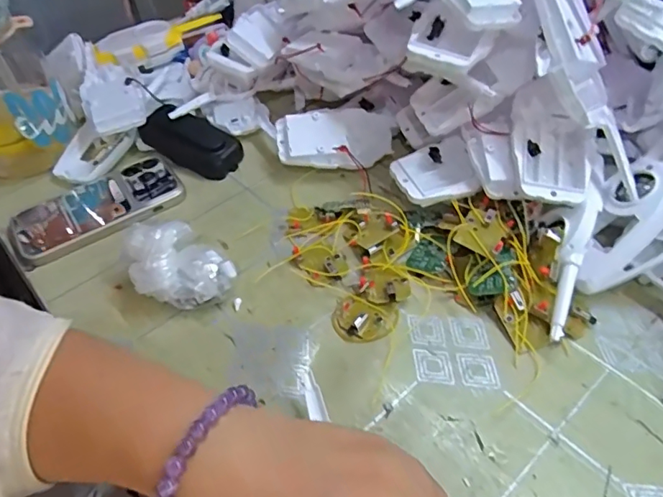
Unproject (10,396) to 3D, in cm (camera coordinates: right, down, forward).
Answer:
(-15.2, 7.0, 23.8)

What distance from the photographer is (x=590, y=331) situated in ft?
1.19

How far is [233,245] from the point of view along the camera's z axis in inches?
17.35

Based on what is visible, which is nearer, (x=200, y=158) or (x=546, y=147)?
(x=546, y=147)

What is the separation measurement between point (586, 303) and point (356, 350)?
0.18 meters

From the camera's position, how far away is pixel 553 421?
32.0cm

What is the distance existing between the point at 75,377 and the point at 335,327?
182mm

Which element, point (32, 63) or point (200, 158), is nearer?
point (200, 158)

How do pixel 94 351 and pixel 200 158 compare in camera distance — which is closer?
pixel 94 351

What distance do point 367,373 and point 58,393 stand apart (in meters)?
0.19

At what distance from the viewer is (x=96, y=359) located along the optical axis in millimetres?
260

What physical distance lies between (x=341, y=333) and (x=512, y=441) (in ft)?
0.44

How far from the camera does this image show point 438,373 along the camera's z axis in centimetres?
34.7

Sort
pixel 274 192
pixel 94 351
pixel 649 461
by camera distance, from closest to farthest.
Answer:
pixel 94 351 < pixel 649 461 < pixel 274 192

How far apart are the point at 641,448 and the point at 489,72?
0.29 metres

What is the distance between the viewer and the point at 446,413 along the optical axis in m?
0.33

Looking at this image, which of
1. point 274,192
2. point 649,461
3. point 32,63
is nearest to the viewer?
point 649,461

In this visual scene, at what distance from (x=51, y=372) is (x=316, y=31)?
1.301 feet

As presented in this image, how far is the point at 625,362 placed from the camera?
0.35 meters

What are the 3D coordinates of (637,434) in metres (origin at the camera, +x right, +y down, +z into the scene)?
(0.189, 0.115, 0.312)

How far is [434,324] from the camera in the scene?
37.2 cm

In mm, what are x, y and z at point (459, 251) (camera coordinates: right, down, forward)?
(104, 2, 408)

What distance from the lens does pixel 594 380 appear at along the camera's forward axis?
0.34 meters
